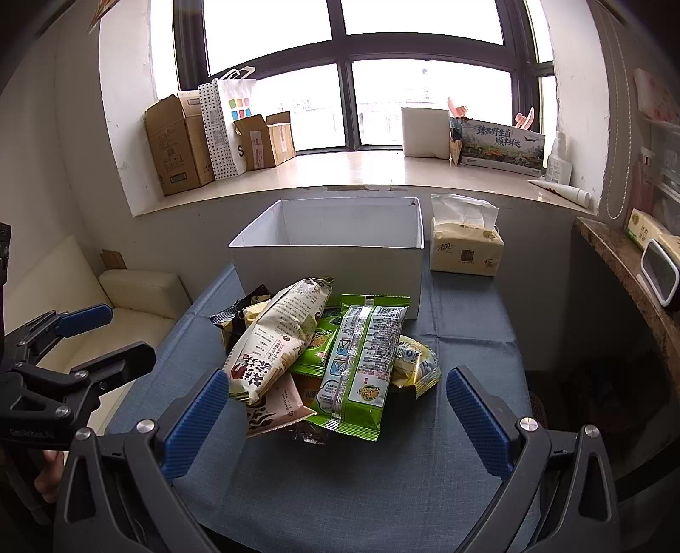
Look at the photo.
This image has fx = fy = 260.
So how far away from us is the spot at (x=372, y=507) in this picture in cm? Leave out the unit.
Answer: 18.7
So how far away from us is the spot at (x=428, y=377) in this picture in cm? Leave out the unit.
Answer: 23.9
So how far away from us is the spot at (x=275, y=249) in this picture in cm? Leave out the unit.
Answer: 35.7
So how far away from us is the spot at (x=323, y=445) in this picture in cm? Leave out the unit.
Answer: 24.8
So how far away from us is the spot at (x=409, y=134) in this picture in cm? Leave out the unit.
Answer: 72.4
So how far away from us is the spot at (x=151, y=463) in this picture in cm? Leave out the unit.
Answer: 4.8
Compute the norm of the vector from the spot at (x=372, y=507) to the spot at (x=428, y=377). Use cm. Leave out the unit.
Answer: 14.4
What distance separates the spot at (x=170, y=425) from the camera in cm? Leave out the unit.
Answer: 6.6
